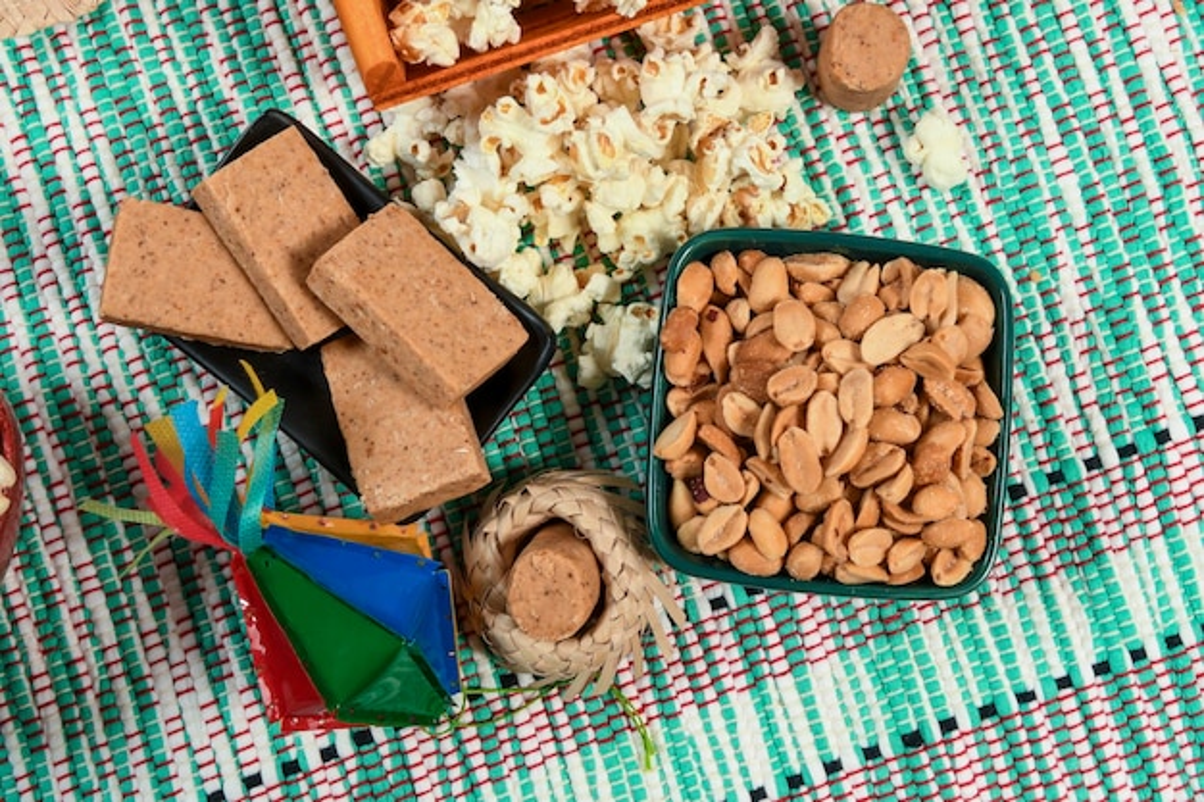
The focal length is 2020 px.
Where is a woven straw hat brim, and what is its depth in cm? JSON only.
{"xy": [616, 576], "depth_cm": 64.0}
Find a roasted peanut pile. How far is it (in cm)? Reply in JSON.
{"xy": [829, 416], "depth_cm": 62.3}
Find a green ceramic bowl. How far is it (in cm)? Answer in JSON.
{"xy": [858, 252], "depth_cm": 64.9}
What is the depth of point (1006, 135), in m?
0.693
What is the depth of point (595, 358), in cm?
67.9
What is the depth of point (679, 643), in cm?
69.1
